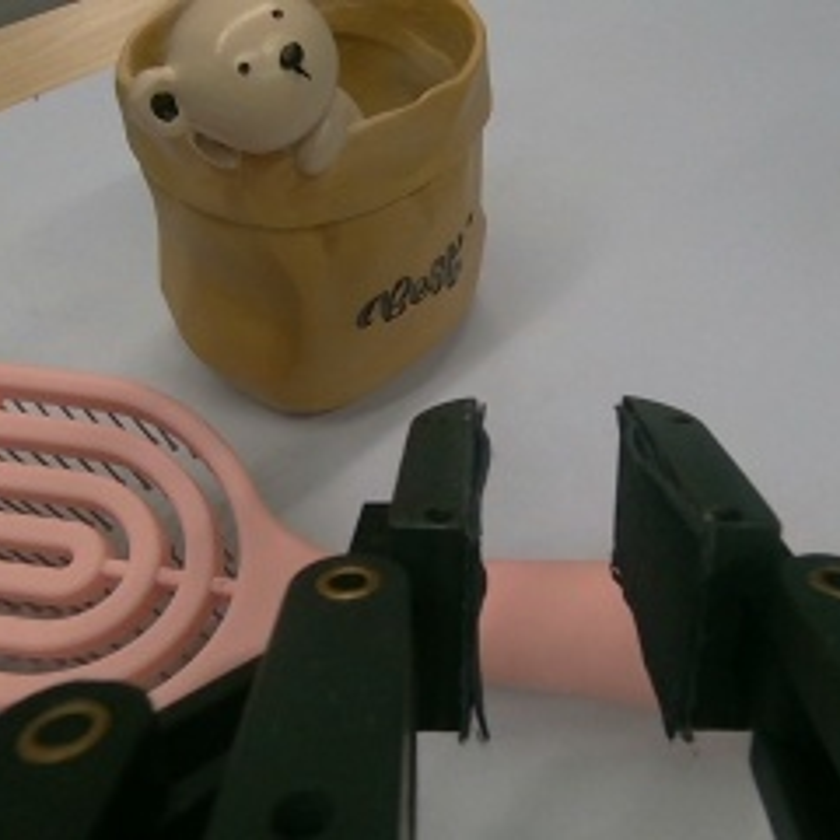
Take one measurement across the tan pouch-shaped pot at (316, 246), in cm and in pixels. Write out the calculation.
Physical size: about 7.3 cm
Opposite edges: (155, 206), (481, 206)
Apparent size = 481 - 155 = 326 px
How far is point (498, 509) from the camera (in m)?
0.183
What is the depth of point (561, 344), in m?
0.214
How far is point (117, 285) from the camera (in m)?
0.221
